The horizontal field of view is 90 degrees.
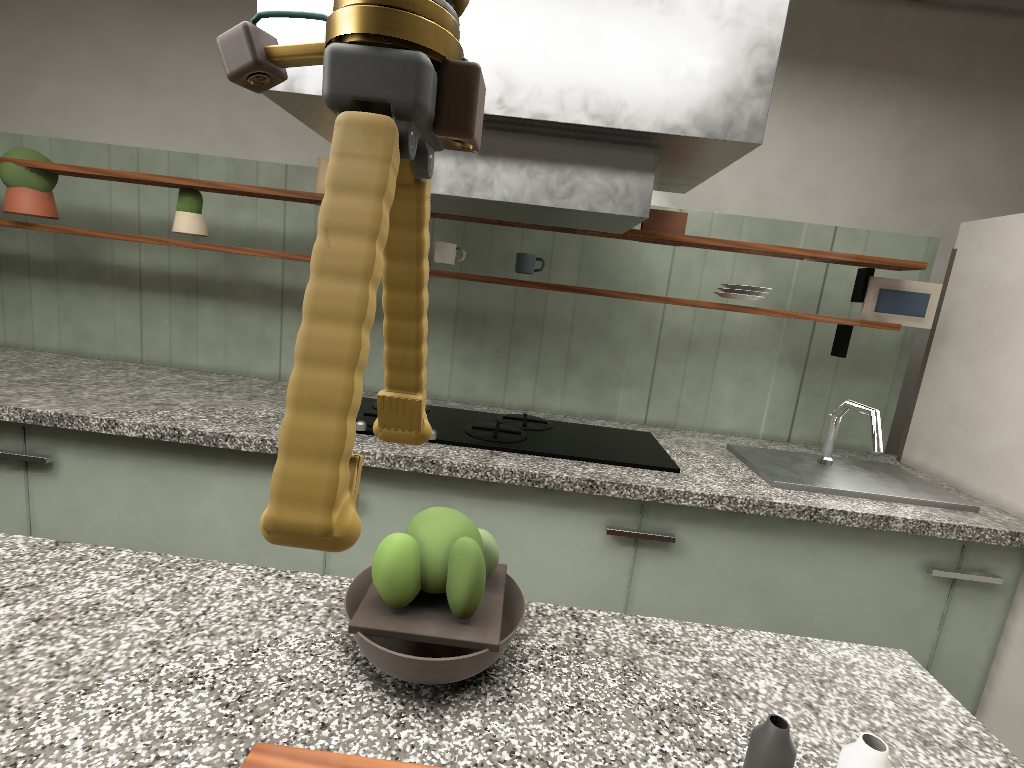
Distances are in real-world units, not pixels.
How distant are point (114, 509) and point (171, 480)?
23.7 centimetres

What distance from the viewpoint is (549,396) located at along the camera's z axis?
2327 mm

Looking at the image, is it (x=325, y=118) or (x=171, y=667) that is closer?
(x=171, y=667)

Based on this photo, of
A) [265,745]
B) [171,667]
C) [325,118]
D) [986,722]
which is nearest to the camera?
[265,745]

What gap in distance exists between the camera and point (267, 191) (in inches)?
72.55

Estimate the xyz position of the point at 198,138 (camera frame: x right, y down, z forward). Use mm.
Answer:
(-1582, -1239, 2586)

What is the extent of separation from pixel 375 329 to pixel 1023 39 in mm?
3252

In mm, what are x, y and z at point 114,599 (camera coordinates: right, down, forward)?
(-652, 353, 841)

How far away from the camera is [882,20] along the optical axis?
236.5 cm

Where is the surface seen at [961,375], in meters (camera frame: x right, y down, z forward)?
(1.713, -0.032, 1.953)

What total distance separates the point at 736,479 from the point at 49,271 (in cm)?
302.6

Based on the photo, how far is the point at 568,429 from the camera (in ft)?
6.683

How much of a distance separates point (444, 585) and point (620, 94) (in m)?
1.161

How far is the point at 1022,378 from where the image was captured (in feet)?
5.621

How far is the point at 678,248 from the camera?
2187mm

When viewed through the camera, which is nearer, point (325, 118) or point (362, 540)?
point (325, 118)

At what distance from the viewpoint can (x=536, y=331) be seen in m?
2.276

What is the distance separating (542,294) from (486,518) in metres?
1.030

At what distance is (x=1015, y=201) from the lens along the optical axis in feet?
8.135

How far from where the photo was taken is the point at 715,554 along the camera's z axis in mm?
1670

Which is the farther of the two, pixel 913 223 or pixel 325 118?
pixel 913 223

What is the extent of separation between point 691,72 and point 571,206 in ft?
1.344

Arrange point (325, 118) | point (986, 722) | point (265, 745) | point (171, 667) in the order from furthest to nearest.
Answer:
point (986, 722) > point (325, 118) > point (171, 667) > point (265, 745)
